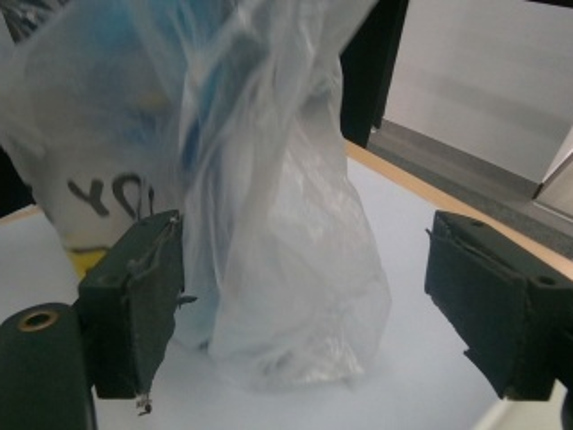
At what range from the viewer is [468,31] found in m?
1.53

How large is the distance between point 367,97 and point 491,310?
1.41 meters

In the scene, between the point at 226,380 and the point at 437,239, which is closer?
the point at 437,239

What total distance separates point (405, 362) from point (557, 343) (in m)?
0.27

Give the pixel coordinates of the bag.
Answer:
(271,223)

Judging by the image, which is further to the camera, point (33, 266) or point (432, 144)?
point (432, 144)

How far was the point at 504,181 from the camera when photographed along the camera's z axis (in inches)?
65.74

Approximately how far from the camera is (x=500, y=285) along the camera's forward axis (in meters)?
0.07

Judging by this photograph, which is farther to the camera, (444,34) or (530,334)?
(444,34)

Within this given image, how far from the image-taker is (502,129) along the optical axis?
160.6 cm

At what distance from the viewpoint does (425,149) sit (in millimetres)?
1850

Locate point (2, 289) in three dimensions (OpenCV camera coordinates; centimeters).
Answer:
(-25.7, 6.7, 34.2)

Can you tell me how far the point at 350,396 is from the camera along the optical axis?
28.8 centimetres

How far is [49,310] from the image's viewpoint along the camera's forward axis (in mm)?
62

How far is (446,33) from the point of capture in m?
1.59

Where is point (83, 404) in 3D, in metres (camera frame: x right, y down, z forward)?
(-0.024, 0.023, 0.046)

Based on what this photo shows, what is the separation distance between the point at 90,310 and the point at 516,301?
0.241ft

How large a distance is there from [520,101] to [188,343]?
1642mm
